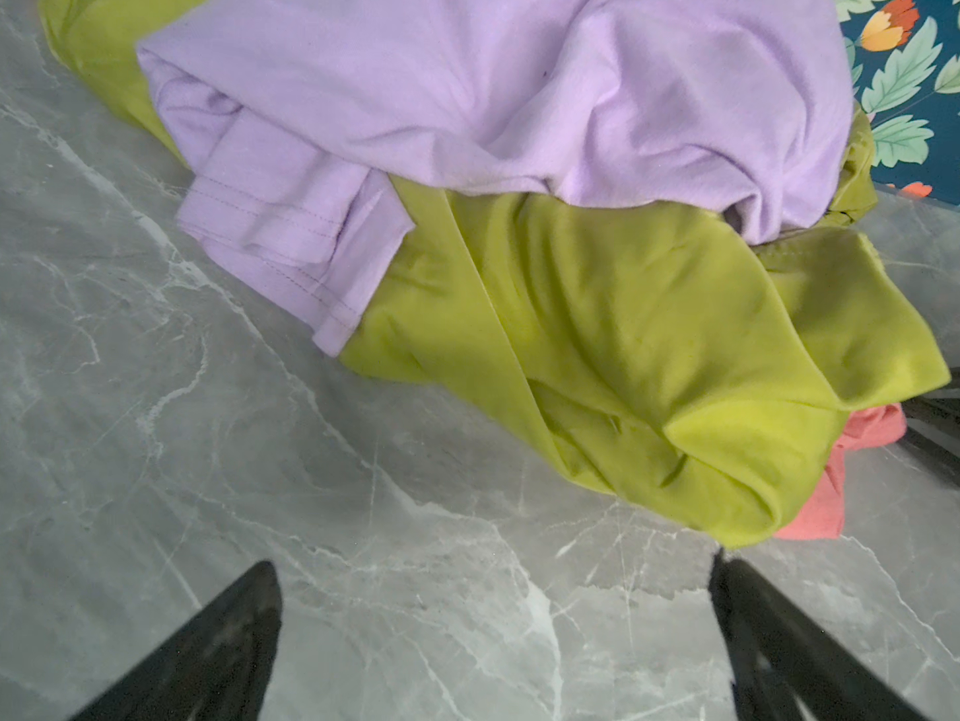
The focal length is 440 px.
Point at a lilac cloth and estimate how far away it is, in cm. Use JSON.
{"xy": [615, 69], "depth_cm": 19.6}
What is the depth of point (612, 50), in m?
0.196
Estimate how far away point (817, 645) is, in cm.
6.6
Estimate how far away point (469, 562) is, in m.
0.194
